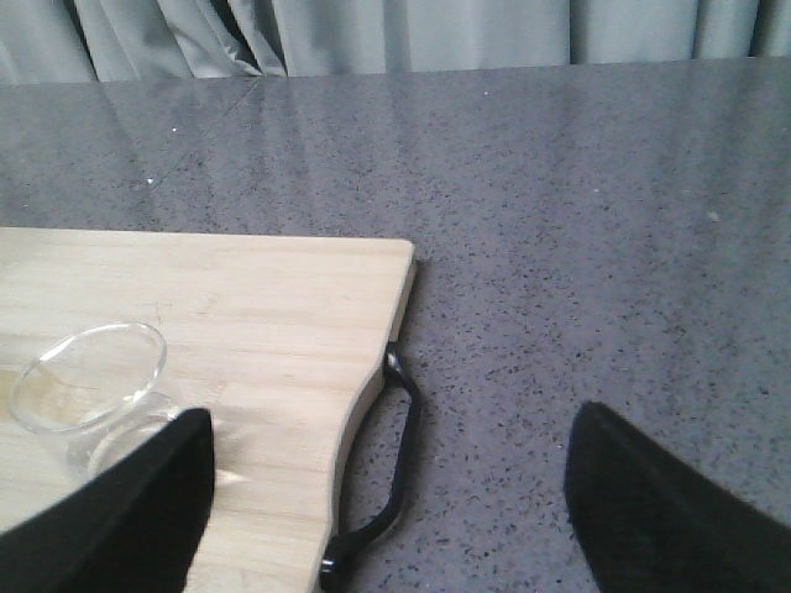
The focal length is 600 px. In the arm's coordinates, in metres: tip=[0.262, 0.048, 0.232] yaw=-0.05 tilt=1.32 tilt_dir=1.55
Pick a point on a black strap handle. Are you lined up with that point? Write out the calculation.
Black strap handle: at (344, 546)
Going straight down, the gripper lands: below the picture
Gap right in the picture: about -0.032 m
Gap up in the picture: about 0.041 m
Picture right, in the arm's axes = (cos(yaw), sin(yaw)) = (cos(-0.05), sin(-0.05)) = (0.999, -0.050)
Picture up, in the arm's axes = (-sin(yaw), cos(yaw)) = (0.050, 0.999)
Move = gap right * picture right + gap up * picture up = -0.032 * (0.999, -0.050) + 0.041 * (0.050, 0.999) = (-0.030, 0.043) m
Goal = tip + move = (0.262, 0.048) + (-0.030, 0.043) = (0.232, 0.091) m
Length of the move = sqrt((-0.030)^2 + 0.043^2) = 0.052 m
Lined up (within 0.02 m)? 0.052 >= 0.02, so no
